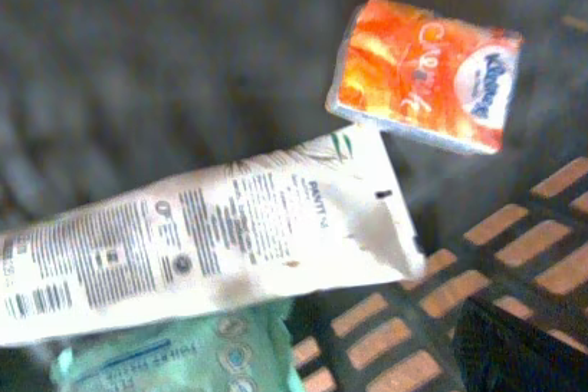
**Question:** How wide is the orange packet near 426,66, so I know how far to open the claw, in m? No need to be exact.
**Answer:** About 0.05 meters across.

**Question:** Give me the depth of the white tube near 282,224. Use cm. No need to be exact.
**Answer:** Somewhere near 20 centimeters.

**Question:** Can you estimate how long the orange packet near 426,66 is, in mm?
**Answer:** It's about 74 millimeters long.

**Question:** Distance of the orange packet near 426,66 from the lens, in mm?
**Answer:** 197 millimeters, roughly.

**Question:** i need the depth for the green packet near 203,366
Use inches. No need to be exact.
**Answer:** Somewhere near 7 inches.

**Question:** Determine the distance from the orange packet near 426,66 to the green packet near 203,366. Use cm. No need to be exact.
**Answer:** About 15 centimeters, straight-line.

